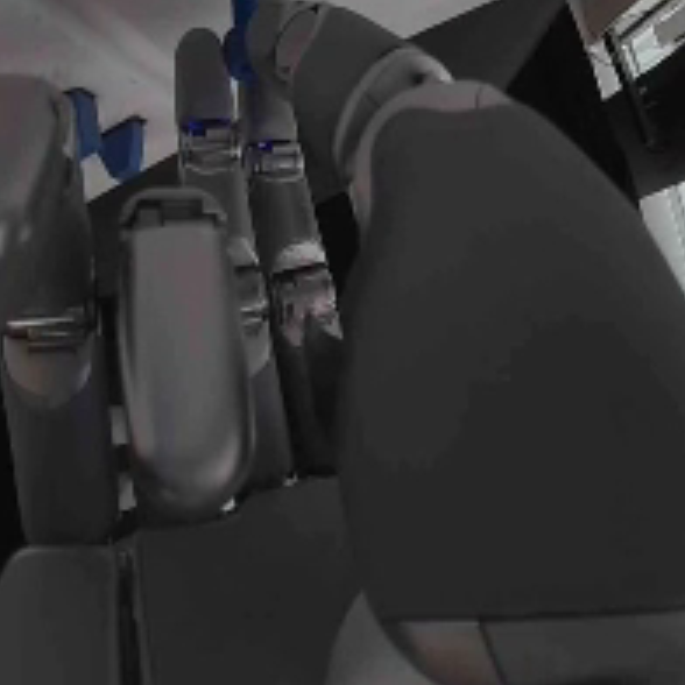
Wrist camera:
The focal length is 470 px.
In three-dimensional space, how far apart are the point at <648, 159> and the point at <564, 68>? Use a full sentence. The real-world distance between the point at <648, 159> and the point at <564, 68> is approximately 44 centimetres.
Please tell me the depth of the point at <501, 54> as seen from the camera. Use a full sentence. Relative to the camera, the point at <501, 54> sits at a depth of 35 centimetres.
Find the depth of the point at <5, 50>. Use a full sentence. The camera is separated from the point at <5, 50> by 10 centimetres.
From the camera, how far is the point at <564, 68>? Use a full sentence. The camera is separated from the point at <564, 68> by 127 centimetres.
